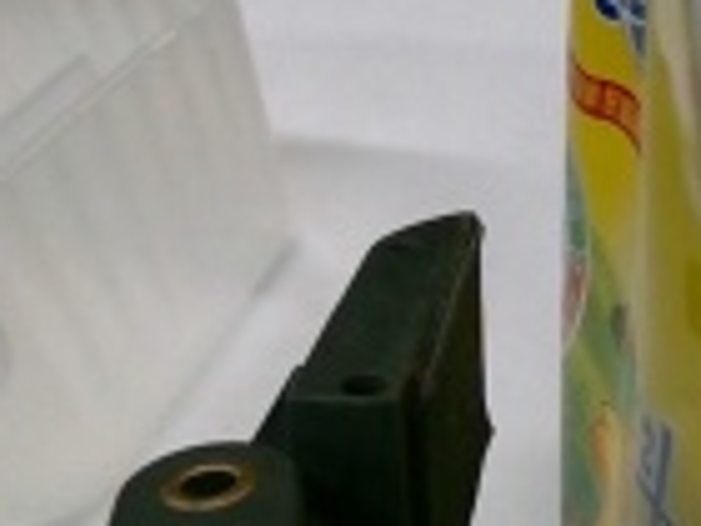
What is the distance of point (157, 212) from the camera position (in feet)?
0.967

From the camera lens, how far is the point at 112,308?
11.21 inches

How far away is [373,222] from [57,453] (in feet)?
0.383

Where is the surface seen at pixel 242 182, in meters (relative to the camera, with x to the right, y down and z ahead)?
(-0.029, -0.023, 0.324)

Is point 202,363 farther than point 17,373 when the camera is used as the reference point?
Yes

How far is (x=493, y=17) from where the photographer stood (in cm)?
44.1

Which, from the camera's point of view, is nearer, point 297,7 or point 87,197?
point 87,197

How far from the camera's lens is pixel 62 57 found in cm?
33.7

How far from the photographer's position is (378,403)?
0.073 meters

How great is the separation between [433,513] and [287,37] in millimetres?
408

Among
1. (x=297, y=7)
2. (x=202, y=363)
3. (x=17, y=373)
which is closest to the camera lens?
(x=17, y=373)

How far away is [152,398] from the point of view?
0.303 metres

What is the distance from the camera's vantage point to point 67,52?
1.101ft

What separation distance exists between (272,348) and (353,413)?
24.1 centimetres

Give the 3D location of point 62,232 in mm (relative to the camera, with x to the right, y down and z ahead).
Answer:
(-63, -7, 269)

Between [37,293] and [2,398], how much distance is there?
0.081ft

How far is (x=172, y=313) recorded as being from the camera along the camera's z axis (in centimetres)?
30.6
